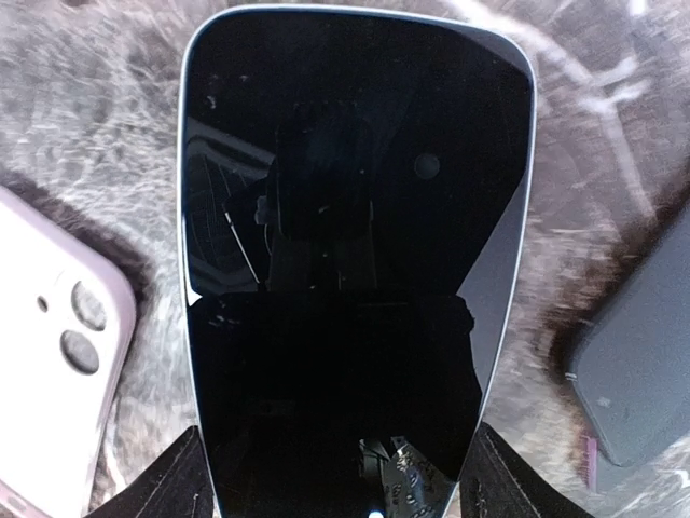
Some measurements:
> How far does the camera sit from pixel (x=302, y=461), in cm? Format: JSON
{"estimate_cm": 9.2}
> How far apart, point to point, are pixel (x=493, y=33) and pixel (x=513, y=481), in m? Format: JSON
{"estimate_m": 0.103}
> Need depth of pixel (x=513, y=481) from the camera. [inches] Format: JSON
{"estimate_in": 2.5}
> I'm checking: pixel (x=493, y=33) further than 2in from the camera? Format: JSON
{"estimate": true}
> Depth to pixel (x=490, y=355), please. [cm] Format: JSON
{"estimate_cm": 9.0}
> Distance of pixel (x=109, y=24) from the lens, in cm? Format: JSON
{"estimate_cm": 7.3}
